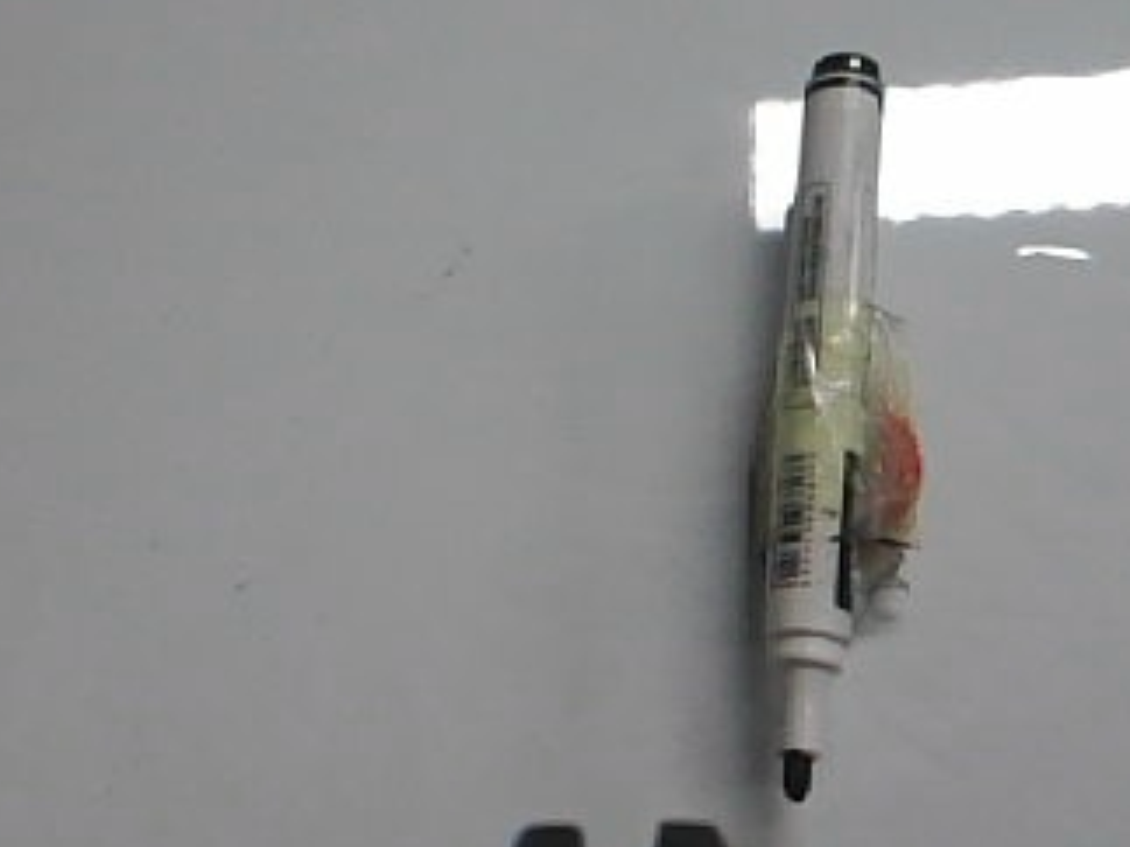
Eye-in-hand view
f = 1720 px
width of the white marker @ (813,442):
0.6 in
